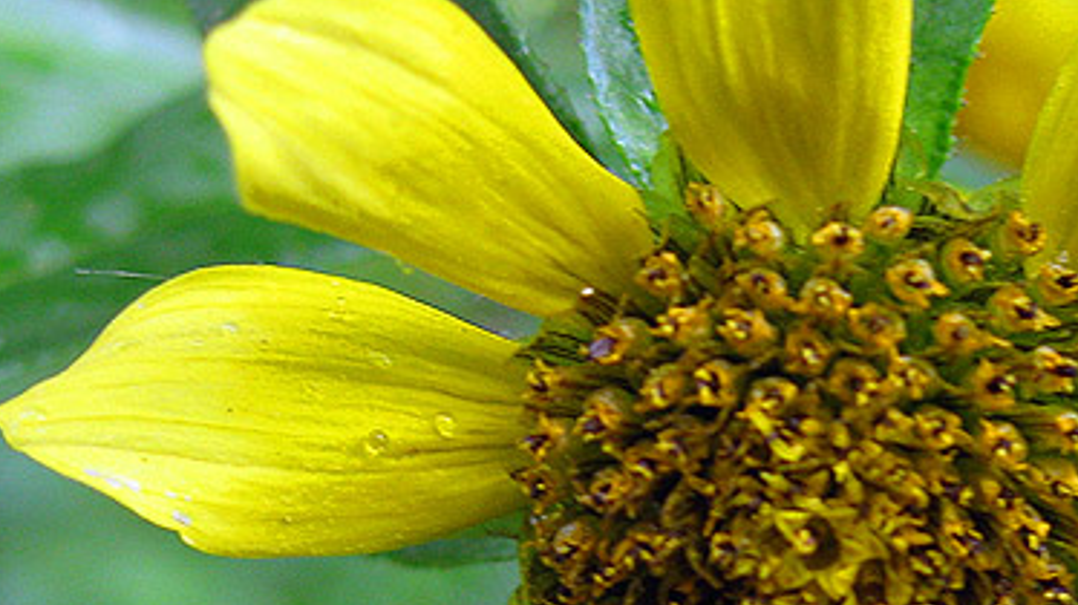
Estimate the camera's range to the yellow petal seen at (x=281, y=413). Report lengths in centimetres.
7.8 cm
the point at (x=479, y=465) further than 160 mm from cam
no
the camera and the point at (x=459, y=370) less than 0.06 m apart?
no
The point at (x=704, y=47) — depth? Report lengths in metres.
0.077 m
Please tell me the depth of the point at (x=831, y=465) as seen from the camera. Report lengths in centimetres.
8.2 cm
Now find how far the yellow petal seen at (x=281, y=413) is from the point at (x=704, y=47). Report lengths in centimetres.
1.5 cm
